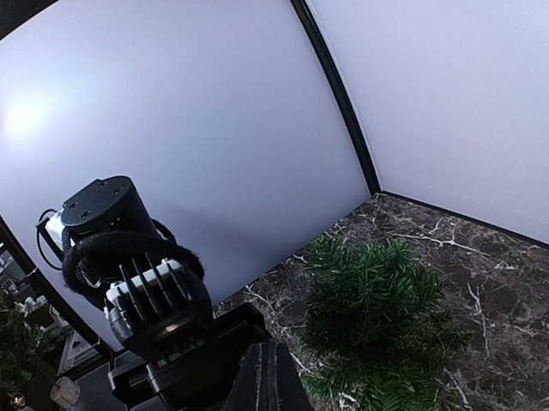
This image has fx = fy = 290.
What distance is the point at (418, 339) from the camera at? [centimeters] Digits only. 25.0
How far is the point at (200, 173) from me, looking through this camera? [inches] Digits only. 29.1
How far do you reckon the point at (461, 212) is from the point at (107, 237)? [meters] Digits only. 0.784
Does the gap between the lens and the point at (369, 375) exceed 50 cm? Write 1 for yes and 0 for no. 0
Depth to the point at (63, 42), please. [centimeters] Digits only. 52.2
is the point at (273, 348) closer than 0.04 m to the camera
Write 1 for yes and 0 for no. 0
